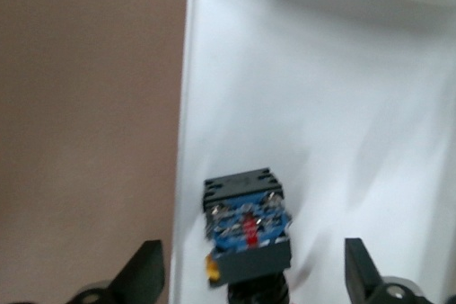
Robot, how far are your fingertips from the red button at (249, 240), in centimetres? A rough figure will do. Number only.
2

